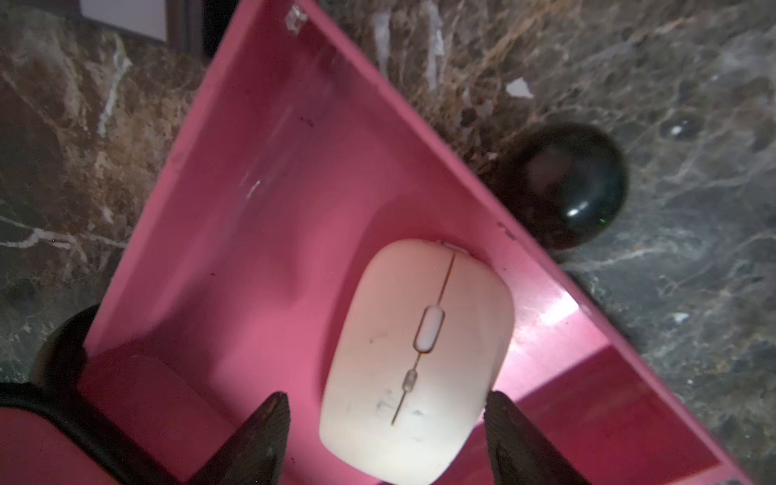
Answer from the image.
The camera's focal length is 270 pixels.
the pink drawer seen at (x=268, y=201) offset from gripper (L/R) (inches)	left by 2.0
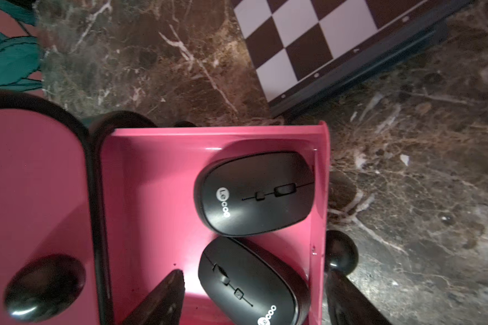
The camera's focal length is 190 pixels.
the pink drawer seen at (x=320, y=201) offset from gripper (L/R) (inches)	right by 1.8
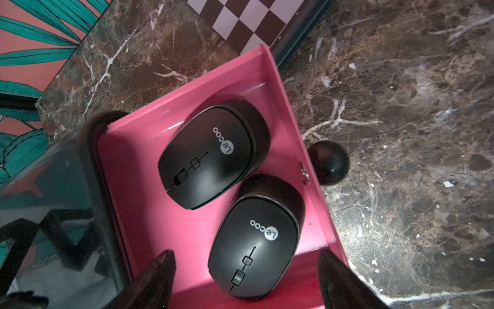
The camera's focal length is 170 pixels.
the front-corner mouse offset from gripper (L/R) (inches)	right by 0.3
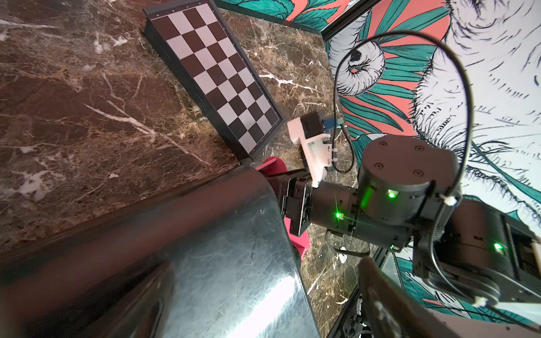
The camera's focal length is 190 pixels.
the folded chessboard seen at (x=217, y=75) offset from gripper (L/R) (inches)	left by 3.1
